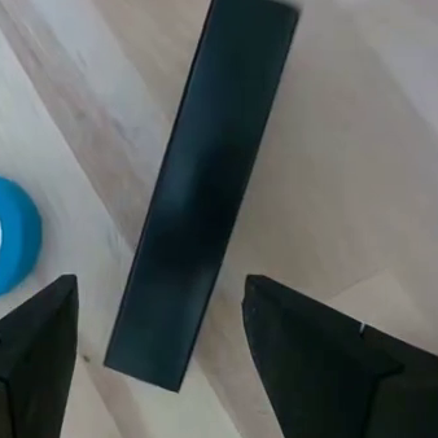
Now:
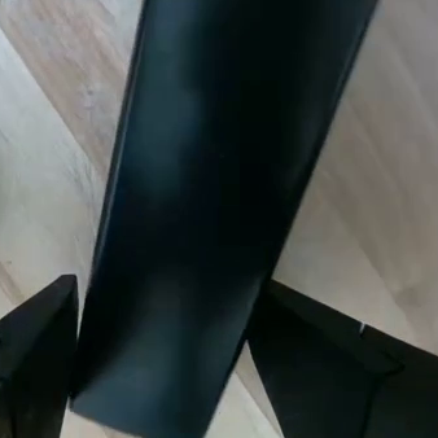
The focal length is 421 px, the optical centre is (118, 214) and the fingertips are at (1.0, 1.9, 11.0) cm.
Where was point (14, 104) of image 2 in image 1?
[76, 195]
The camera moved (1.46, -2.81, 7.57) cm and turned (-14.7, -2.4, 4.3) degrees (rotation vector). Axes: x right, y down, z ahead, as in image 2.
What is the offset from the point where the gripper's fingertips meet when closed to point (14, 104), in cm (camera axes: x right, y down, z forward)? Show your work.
In image 1: (76, 195)
Lens distortion: small
Corrected for the turn = (76, 195) rotated by (14.7, 2.4, -4.3) degrees = (87, 86)
Disparity in x = 87 - 14 = 73 px
Pixels from centre = 87 - 118 = -31 px
Depth = (focal length × move right - pixels from centre × move ahead) / disparity = (421 × 1.46 - (-31) × 7.57) / 73 = (614.66 - (-234.67)) / 73 = 849.33 / 73 = 11.6 cm
Right of the camera = (x - centre x) × depth / focal length = (14 - 118) × 11.6 / 421 = -2.9 cm
Down from the camera = (y - centre y) × depth / focal length = (104 - 214) × 11.6 / 421 = -3.0 cm
Offset = (right, down, depth) - fingertips = (-2.9, -3.0, 11.6) - (1.0, 1.9, 11.0) = (-3.9, -4.9, 0.6) cm
Would the fingertips close on that exact spot? no
